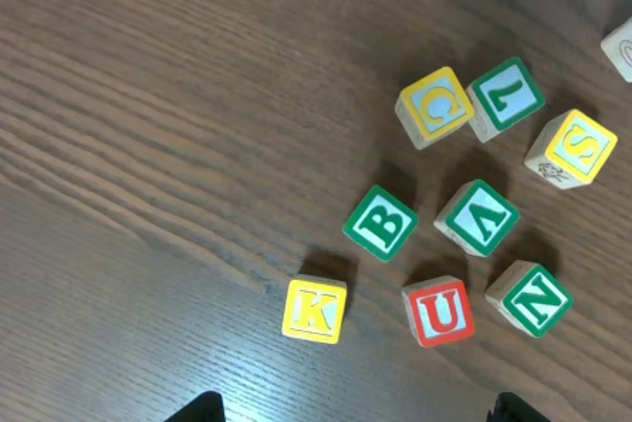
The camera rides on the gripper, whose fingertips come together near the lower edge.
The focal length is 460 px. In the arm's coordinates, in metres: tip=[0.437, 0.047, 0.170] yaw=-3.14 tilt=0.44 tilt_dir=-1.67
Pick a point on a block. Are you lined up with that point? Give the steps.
Block: pixel (479, 218)
Spot straight below the gripper: (338, 315)
Gap right in the image ≈ 0.072 m
Gap up in the image ≈ 0.051 m
Image right, in the arm's axes = (cos(yaw), sin(yaw)) = (cos(-3.14), sin(-3.14)) = (-1.000, -0.002)
Image up, in the arm's axes = (-sin(yaw), cos(yaw)) = (0.002, -1.000)
Move = gap right × image right + gap up × image up = 0.072 × (-1.000, -0.002) + 0.051 × (0.002, -1.000) = (-0.072, -0.051) m
Goal = tip + move = (0.437, 0.047) + (-0.072, -0.051) = (0.365, -0.004) m
Distance to move = √((-0.072)² + (-0.051)²) = 0.088 m
Lined up (within 0.02 m)? 0.088 ≥ 0.02, so no
